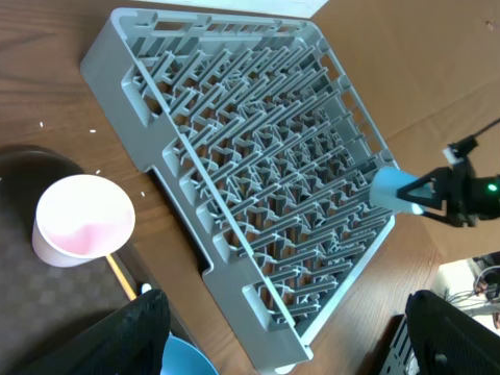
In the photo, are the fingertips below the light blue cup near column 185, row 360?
No.
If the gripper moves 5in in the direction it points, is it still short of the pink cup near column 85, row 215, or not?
yes
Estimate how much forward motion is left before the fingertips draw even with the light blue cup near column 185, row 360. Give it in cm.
The light blue cup near column 185, row 360 is 16.5cm ahead.
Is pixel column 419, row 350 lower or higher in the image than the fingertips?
In the image, pixel column 419, row 350 appears lower than the fingertips.
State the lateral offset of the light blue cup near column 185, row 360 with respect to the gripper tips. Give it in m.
Just about 0.110m to the left.
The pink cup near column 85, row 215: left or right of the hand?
Left!
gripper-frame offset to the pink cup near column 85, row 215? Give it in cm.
Shift 19.3cm to the left, 9.0cm down and 20.2cm forward.
